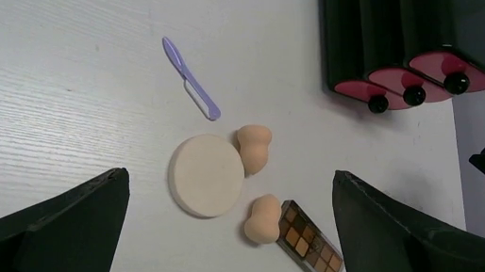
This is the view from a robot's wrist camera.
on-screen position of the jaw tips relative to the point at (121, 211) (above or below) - Above.
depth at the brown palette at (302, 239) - 469 millimetres.
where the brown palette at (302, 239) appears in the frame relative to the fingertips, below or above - Below.
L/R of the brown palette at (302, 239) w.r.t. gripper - Right.
